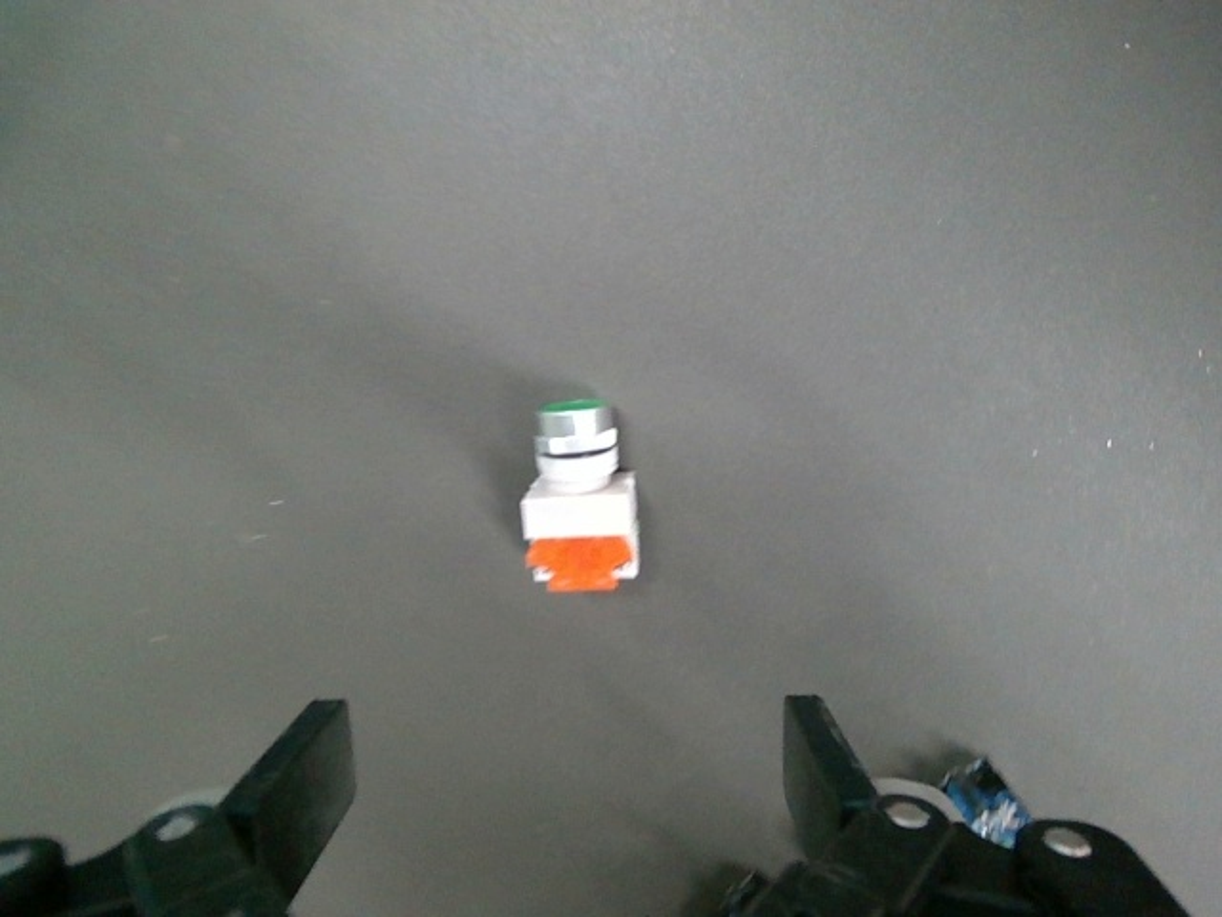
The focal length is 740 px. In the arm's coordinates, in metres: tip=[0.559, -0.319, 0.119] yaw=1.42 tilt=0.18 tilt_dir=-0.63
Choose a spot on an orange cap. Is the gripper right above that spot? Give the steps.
Orange cap: at (579, 516)
Where the gripper would land: (609, 577)
Offset right in the image ≈ -0.009 m
Offset up in the image ≈ 0.022 m
Image right, in the arm's axes = (cos(yaw), sin(yaw)) = (cos(1.42), sin(1.42)) = (0.150, 0.989)
Image up, in the arm's axes = (-sin(yaw), cos(yaw)) = (-0.989, 0.150)
Move = offset right × image right + offset up × image up = -0.009 × (0.150, 0.989) + 0.022 × (-0.989, 0.150) = (-0.023, -0.006) m
New position = tip + move = (0.559, -0.319) + (-0.023, -0.006) = (0.536, -0.325) m
Length of the move = √((-0.023)² + (-0.006)²) = 0.024 m
Lined up (within 0.02 m)? 0.024 ≥ 0.02, so no
